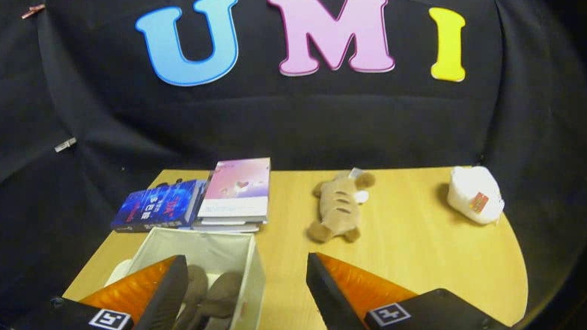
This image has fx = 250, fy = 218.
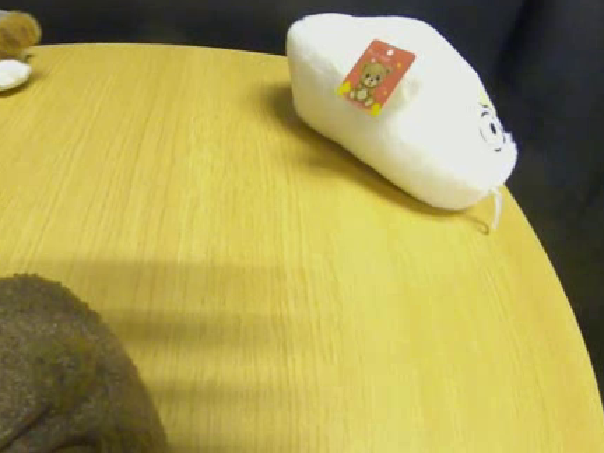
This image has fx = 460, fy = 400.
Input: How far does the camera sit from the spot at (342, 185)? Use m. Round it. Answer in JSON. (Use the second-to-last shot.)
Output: {"estimate_m": 0.62}
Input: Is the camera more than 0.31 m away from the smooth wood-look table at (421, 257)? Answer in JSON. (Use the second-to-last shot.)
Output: {"estimate": true}
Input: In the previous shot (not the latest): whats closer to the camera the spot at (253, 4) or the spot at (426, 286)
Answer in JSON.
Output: {"estimate": "spot at (426, 286)"}
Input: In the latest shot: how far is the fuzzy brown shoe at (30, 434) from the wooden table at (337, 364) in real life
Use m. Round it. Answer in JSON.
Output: {"estimate_m": 0.15}
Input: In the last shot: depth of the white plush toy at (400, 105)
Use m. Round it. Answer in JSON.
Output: {"estimate_m": 0.28}
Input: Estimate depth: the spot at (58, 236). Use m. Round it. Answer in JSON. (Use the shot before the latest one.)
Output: {"estimate_m": 0.59}
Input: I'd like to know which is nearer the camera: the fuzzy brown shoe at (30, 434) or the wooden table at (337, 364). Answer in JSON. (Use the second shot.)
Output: {"estimate": "fuzzy brown shoe"}
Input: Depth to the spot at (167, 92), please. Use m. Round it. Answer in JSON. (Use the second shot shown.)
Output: {"estimate_m": 0.42}
